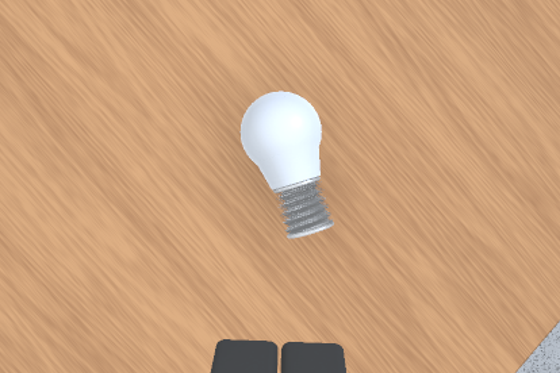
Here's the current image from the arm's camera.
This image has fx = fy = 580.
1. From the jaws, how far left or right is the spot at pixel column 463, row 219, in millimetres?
From here, 102 millimetres to the right.
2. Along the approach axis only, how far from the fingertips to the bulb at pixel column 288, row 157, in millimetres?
The bulb at pixel column 288, row 157 is 162 millimetres ahead.
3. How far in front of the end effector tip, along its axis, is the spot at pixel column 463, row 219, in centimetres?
That'd be 20.5 centimetres.
